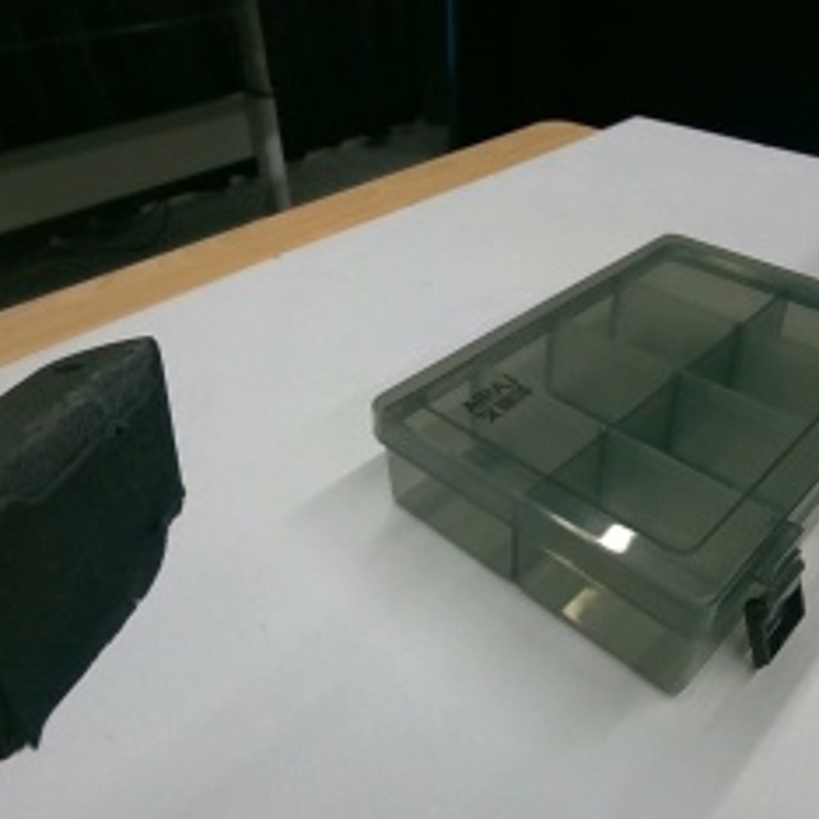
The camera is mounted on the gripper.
The compartment box at <624, 442> measures 13 cm across.
